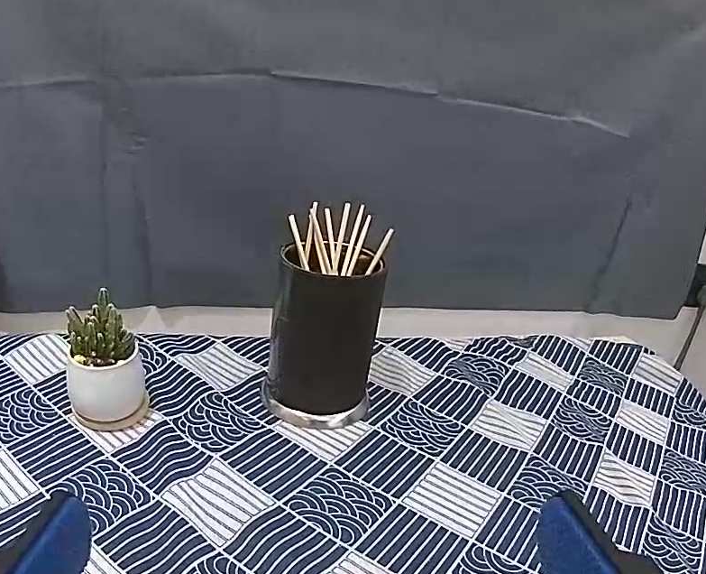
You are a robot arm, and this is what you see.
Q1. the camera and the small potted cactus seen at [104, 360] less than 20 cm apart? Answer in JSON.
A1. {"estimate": false}

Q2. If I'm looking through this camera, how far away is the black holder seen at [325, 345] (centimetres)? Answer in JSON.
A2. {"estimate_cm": 52.0}

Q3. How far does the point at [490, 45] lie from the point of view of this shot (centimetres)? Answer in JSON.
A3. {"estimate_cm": 66.7}

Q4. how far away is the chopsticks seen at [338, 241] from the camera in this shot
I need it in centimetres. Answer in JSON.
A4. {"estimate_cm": 57.8}

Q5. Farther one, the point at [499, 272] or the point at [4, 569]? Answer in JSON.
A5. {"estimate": "point at [499, 272]"}

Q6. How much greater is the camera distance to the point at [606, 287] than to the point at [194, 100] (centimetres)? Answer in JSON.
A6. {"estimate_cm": 27.1}

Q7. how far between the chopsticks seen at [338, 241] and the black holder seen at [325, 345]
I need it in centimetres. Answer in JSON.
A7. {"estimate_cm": 11.8}

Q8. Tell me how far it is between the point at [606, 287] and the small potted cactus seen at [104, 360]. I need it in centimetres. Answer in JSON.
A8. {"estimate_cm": 78.3}

